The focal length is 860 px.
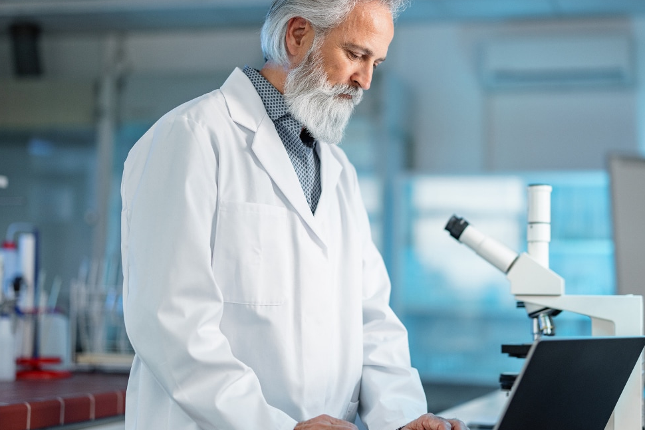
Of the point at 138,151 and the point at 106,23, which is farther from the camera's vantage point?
the point at 106,23

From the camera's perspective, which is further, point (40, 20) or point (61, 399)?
point (40, 20)

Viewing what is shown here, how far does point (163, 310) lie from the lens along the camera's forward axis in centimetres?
128

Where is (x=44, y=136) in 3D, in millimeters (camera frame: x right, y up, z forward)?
(-1614, 458, 5107)

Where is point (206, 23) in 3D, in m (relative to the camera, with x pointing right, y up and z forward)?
(-0.70, 1.15, 5.22)

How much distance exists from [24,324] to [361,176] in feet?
7.66

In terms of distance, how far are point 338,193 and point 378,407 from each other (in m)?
0.42

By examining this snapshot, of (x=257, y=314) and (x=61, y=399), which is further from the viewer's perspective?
(x=61, y=399)

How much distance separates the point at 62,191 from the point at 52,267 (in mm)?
443

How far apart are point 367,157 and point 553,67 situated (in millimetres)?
1172

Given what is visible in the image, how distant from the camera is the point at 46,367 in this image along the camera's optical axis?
2.45 metres

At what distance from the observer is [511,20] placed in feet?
16.1

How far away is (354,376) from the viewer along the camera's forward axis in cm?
155

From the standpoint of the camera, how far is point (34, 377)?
2383mm

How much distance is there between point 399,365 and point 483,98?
3572mm

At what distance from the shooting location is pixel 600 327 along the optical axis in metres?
1.45

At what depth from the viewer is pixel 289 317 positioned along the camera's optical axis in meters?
1.45

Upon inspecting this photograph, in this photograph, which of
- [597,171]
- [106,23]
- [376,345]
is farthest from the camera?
[106,23]

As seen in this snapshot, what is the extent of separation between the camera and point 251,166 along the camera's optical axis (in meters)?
1.46

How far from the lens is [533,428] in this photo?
1.02 metres

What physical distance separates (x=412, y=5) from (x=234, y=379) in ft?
12.1

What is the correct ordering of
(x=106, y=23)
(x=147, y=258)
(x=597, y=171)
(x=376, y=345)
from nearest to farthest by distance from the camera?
(x=147, y=258)
(x=376, y=345)
(x=597, y=171)
(x=106, y=23)

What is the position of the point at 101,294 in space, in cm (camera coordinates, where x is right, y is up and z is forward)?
(-66, -24, 261)
